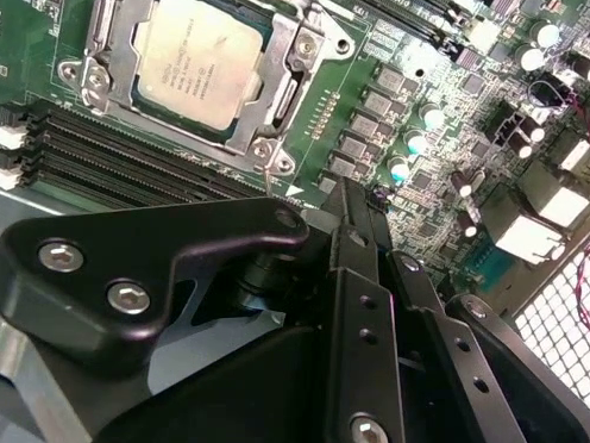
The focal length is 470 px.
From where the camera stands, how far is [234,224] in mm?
100

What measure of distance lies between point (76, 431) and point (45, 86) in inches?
6.90

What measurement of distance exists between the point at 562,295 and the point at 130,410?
0.17 m

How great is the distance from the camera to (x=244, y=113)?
19.1cm

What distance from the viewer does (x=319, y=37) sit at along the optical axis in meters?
0.18

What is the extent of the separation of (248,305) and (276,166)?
0.11 meters

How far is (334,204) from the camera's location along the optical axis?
14.7 centimetres

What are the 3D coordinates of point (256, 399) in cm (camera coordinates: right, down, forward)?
(-0.6, 2.7, 7.0)

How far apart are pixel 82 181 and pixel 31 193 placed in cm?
2.7

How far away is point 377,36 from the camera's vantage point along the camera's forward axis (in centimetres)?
17.9

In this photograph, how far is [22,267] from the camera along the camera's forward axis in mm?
68

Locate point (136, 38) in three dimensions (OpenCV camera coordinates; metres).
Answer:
(-0.059, -0.068, 0.179)

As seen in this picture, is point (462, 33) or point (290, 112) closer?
point (462, 33)

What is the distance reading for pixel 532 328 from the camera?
189 mm

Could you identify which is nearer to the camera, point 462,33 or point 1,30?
point 462,33

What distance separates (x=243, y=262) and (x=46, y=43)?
14.4 centimetres

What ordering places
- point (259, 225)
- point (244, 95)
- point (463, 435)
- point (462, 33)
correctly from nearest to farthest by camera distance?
point (463, 435) < point (259, 225) < point (462, 33) < point (244, 95)

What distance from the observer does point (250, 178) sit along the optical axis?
0.21m

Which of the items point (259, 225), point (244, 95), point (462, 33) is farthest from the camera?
point (244, 95)

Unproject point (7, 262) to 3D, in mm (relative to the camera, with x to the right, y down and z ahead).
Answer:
(-41, 6, 69)

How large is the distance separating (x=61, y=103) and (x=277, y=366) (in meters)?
0.17

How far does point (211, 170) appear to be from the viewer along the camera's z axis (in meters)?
0.21

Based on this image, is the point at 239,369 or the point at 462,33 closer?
the point at 239,369
